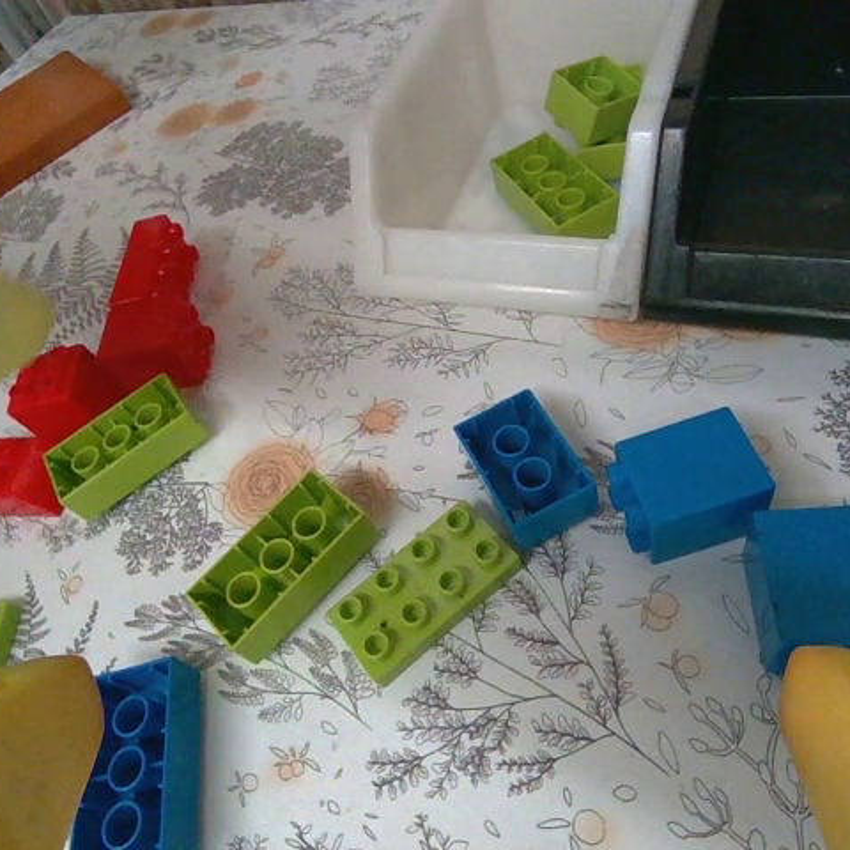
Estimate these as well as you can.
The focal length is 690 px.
Q: Sweeping right in the camera image, does the gripper travel toward or away from the blue lego located at (140, 795)?
A: Away from.
Q: In standard pixel coordinates, does the blue brick located at (542, 491) have a smaller x-coordinate than the blue lego located at (140, 795)?
A: No.
Q: Suppose the gripper picks items starting from the bottom of the frame and working up. Which of the blue brick located at (542, 491) or the blue lego located at (140, 795) does it pick first?
A: The blue lego.
